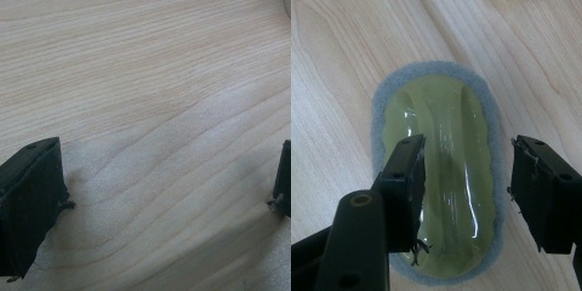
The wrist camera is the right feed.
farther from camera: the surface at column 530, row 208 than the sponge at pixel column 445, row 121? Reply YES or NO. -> NO
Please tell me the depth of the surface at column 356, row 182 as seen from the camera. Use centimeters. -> 17.9cm
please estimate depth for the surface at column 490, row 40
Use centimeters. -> 19.0cm
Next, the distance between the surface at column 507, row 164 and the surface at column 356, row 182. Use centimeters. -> 10.6cm
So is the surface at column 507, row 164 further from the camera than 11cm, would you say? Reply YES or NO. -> YES
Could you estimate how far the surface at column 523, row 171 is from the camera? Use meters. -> 0.094m
